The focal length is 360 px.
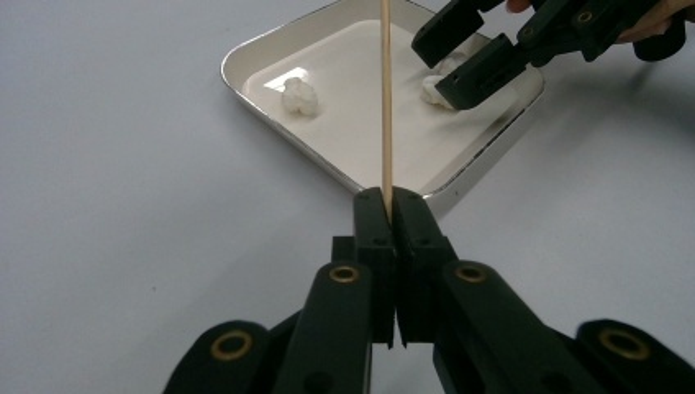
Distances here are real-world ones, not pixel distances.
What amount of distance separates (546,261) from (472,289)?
11.6cm

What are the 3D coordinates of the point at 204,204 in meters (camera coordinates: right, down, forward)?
(-0.066, 0.004, 0.165)

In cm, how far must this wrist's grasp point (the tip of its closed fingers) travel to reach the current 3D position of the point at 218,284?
7.5

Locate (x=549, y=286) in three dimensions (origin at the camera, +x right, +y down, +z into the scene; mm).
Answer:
(86, 38, 148)

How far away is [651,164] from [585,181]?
0.146ft

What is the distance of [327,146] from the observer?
188mm

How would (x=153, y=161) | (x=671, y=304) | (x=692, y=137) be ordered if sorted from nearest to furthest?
(x=671, y=304), (x=153, y=161), (x=692, y=137)

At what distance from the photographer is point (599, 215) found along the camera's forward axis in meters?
0.171

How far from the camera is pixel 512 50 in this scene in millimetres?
165

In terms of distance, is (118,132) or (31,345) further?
(118,132)

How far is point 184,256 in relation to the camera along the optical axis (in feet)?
0.490

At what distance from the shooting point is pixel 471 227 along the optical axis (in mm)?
164

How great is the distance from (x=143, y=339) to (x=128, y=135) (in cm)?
11.3

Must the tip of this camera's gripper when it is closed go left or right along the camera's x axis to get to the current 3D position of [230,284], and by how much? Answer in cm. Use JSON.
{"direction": "left", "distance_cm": 5.7}

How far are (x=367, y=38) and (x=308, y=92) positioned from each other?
3.45 inches

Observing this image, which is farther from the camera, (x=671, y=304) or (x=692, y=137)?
(x=692, y=137)

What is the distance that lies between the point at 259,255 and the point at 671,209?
0.201 metres

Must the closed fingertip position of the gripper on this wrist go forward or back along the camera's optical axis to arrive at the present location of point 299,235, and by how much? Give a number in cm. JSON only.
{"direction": "forward", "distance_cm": 4.5}

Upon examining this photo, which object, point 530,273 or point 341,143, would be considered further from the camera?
point 341,143

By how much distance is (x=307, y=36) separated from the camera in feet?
0.784

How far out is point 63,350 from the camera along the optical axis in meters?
0.126

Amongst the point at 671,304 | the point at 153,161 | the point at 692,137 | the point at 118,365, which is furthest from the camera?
the point at 692,137

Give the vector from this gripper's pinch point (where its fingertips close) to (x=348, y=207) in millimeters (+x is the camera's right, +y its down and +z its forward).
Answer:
(-10, -1, 56)

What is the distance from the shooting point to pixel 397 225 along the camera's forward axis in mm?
85

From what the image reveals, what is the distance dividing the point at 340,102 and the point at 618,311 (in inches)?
6.58

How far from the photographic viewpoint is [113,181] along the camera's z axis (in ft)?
0.562

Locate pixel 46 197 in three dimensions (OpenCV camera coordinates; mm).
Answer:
(-139, 1, 163)
